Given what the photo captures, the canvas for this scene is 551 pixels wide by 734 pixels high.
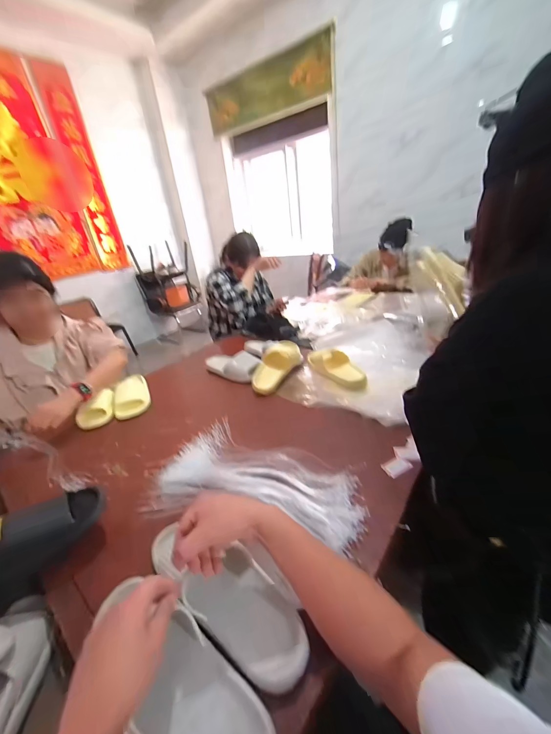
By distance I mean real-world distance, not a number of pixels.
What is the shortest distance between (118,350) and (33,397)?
33.4 centimetres

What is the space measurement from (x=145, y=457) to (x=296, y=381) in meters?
0.481

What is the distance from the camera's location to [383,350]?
103.1cm

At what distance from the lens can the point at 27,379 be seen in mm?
1003

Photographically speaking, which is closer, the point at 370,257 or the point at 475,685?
the point at 475,685

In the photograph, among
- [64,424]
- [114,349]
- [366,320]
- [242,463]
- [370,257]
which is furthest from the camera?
[370,257]

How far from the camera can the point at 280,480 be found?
1.959 ft

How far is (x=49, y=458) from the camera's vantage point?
73.9cm

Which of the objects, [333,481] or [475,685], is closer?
[475,685]

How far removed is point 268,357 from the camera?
3.313 ft

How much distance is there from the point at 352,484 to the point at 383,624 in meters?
0.247

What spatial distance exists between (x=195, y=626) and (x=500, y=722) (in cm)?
31.9

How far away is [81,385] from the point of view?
0.859 metres

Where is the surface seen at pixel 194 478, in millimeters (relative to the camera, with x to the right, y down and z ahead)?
(-174, 241, 628)

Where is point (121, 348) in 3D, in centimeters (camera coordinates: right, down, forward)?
(-55.2, -6.6, 104.2)

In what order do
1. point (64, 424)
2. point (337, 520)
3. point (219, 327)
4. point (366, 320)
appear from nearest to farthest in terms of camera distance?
point (337, 520)
point (64, 424)
point (366, 320)
point (219, 327)

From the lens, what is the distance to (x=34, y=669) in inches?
16.05

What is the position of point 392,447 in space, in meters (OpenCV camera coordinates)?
(0.259, 0.180, 0.647)

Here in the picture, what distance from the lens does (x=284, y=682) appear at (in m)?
0.334

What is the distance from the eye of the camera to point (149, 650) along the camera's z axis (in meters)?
0.285

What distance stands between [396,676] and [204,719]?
8.29 inches

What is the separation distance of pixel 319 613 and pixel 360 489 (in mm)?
256

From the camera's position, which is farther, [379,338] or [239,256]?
[239,256]
